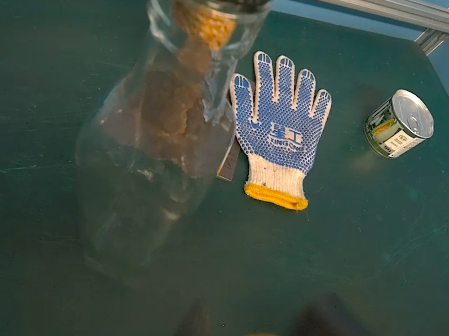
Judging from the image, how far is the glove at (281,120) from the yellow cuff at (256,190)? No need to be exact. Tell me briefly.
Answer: 96 mm
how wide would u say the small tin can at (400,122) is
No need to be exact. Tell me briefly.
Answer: Just about 92 mm.
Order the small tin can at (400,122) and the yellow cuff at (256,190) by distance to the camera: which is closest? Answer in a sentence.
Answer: Pretty sure it's the yellow cuff.
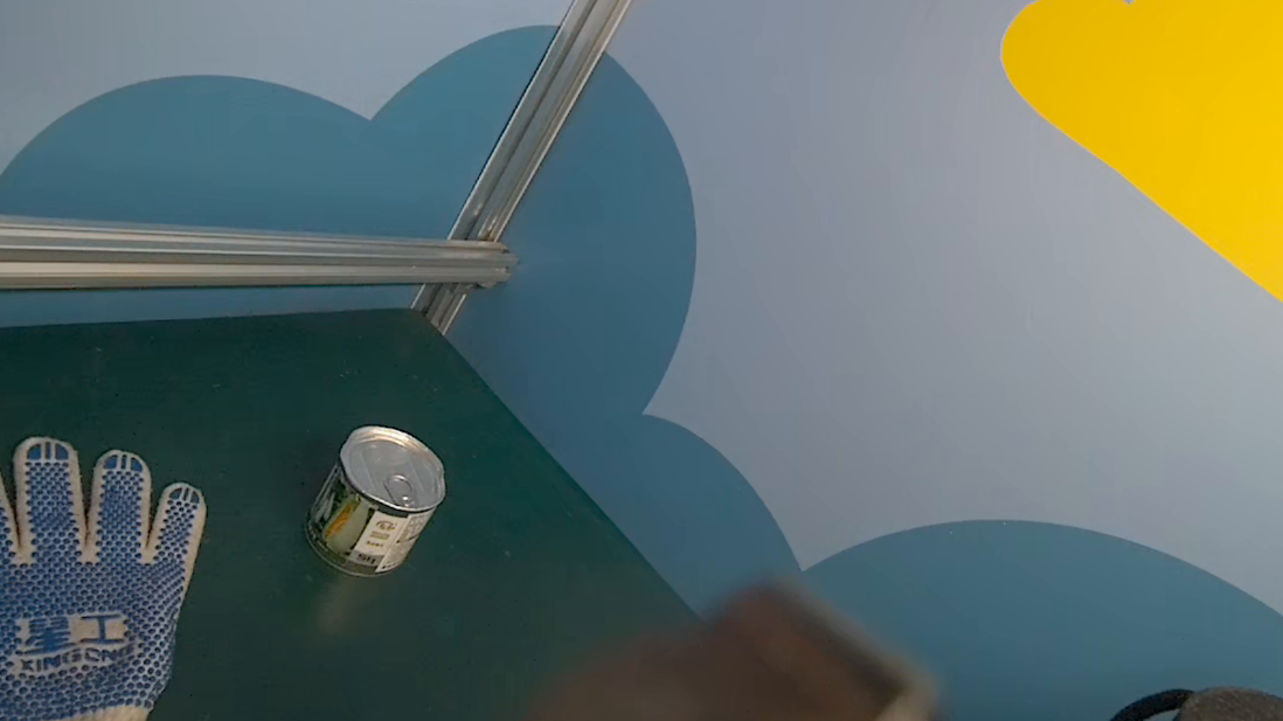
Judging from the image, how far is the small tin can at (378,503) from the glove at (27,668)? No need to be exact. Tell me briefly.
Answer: 177 mm
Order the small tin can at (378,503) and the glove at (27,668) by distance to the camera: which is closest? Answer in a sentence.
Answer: Pretty sure it's the glove.
